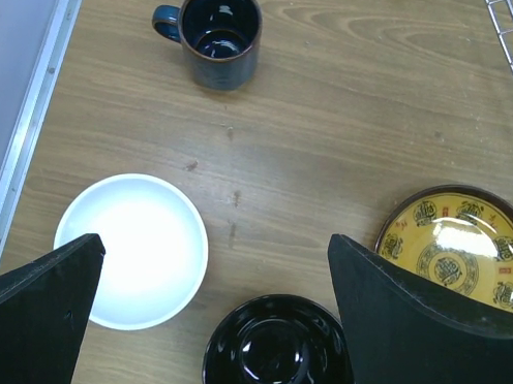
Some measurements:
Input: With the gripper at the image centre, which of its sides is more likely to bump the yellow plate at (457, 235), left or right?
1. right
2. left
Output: 1
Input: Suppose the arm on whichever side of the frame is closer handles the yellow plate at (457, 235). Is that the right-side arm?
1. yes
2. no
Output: 1
